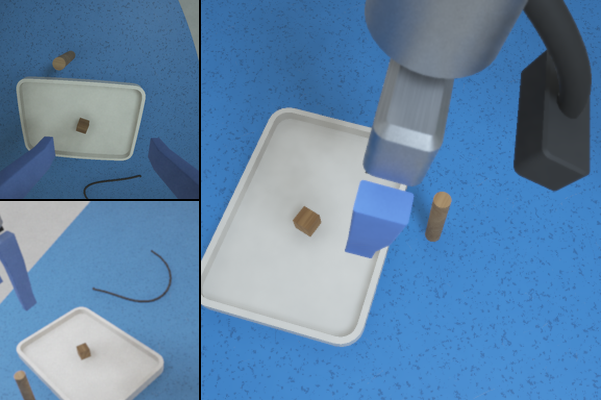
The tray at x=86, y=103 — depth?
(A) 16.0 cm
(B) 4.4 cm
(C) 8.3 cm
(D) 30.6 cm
(D)

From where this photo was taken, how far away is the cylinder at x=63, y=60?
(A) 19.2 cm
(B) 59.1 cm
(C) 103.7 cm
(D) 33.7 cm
(A)

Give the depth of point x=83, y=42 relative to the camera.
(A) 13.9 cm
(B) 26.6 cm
(B)

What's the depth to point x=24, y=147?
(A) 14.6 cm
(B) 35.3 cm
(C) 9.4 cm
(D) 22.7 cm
(B)

